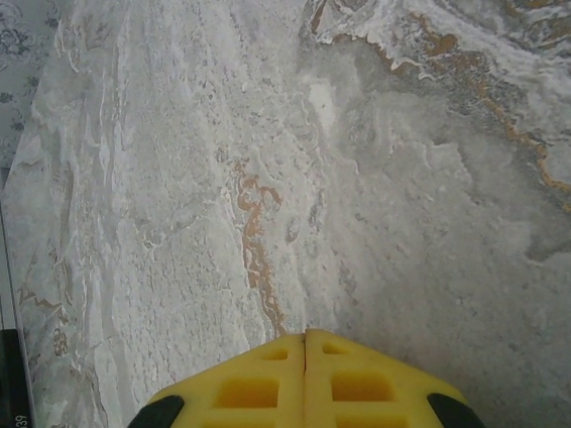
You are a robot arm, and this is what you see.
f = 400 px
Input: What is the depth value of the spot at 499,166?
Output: About 7.8 centimetres.
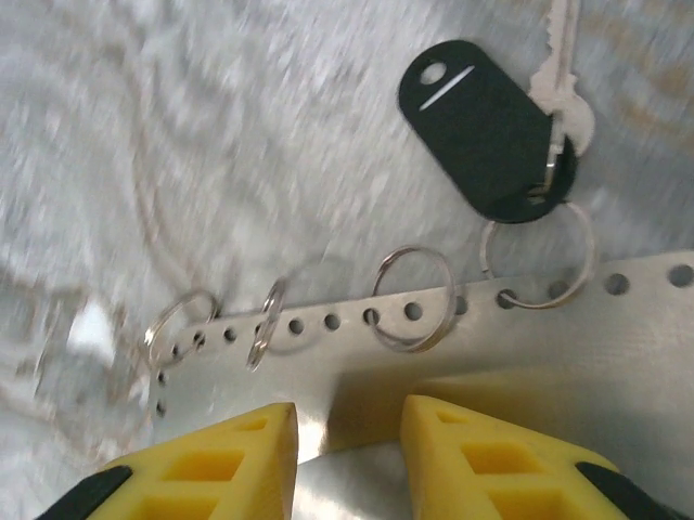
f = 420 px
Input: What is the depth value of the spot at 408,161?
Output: About 10.1 centimetres.
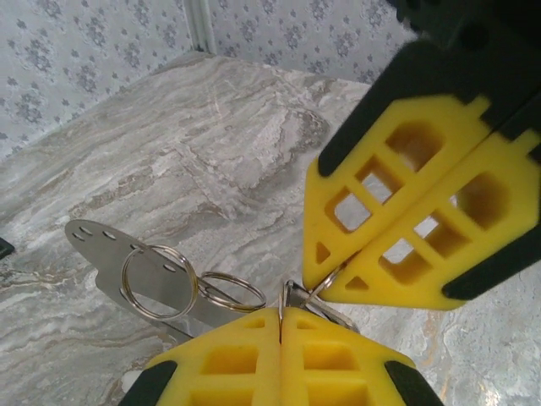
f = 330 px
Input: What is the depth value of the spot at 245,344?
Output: About 7.1 centimetres.
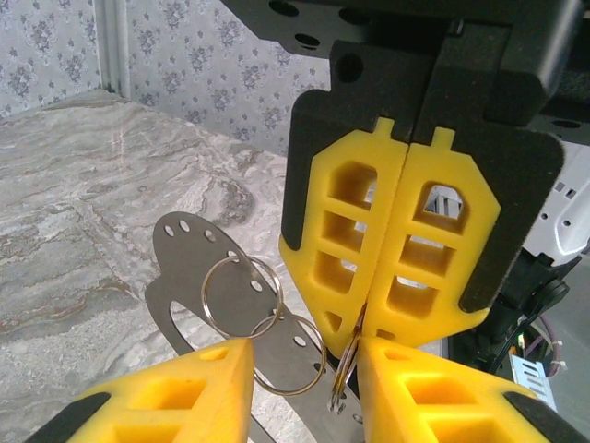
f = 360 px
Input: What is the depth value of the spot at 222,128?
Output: About 78.6 centimetres.
